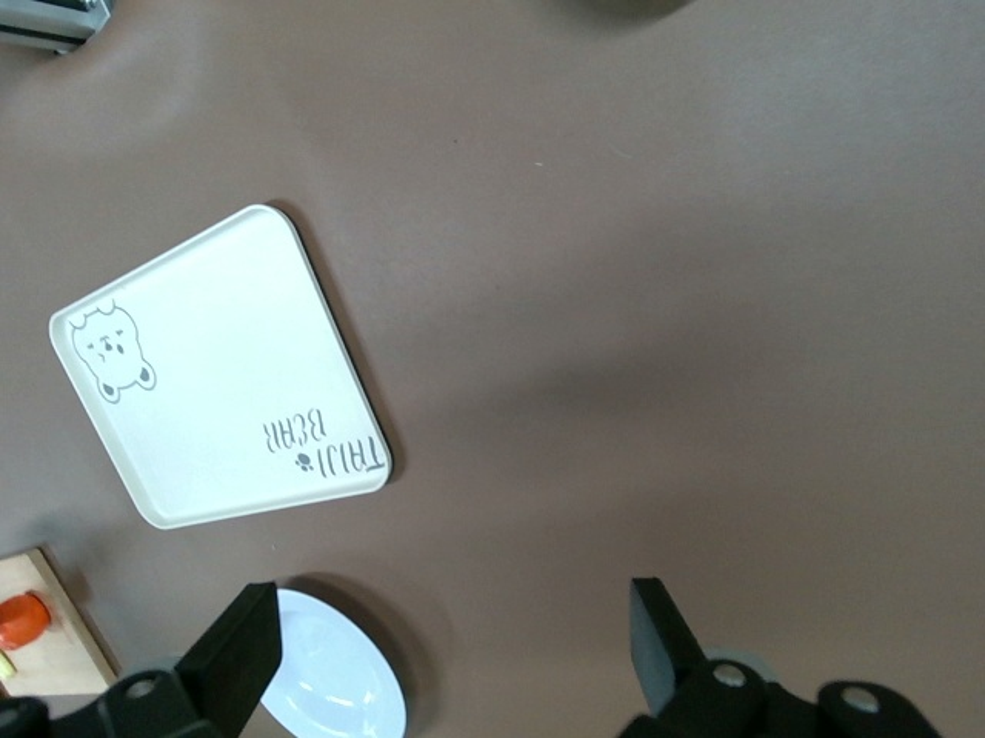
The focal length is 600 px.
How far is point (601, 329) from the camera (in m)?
0.415
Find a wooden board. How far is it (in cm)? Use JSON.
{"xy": [63, 661], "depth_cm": 90.3}
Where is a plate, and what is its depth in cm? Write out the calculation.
Position in the image: (207, 362)
Edge pixels: (158, 257), (283, 506)
Size in the image = sqrt((283 - 158)**2 + (506 - 257)**2) = 279 px
Actual size ~ 26.7 cm
Distance from the camera = focal length * actual size / size in the image = 600 * 26.7 / 279 = 57.4 cm
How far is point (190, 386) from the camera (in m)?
0.599
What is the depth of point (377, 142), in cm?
43.6
